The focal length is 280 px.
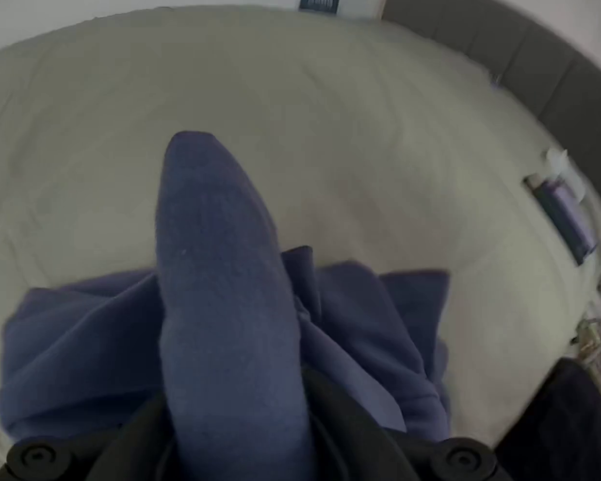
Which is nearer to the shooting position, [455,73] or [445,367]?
[445,367]

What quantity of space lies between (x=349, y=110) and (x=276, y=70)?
0.124m

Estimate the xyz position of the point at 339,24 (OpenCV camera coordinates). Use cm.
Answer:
(13.1, -58.2, 60.0)

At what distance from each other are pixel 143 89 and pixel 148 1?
766mm

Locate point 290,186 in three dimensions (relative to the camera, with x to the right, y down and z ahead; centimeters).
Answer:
(-0.7, -4.1, 20.6)

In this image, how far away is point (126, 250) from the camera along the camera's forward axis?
0.481 ft

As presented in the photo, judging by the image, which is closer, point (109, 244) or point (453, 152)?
point (109, 244)

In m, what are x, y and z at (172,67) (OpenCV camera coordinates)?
(-0.165, -0.237, 0.298)

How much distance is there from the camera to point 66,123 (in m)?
0.202

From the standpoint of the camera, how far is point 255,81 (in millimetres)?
298

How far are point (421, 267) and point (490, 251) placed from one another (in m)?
0.092

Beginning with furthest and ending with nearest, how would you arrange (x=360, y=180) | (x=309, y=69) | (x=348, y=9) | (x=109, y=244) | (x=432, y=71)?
(x=348, y=9) → (x=432, y=71) → (x=309, y=69) → (x=360, y=180) → (x=109, y=244)

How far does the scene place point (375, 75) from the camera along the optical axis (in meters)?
0.386

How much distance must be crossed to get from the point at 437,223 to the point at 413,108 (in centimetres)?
21.3

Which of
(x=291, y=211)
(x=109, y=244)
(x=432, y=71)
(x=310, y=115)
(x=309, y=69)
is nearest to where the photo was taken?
(x=109, y=244)

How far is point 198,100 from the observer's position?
0.834 ft

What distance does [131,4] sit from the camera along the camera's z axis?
1.841 feet

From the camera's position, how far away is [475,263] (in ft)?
0.671

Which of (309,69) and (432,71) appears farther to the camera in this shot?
(432,71)

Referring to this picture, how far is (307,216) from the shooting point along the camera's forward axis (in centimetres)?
19.2

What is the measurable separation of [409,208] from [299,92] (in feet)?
0.621

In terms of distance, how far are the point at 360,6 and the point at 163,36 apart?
987mm

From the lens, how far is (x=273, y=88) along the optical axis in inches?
11.58
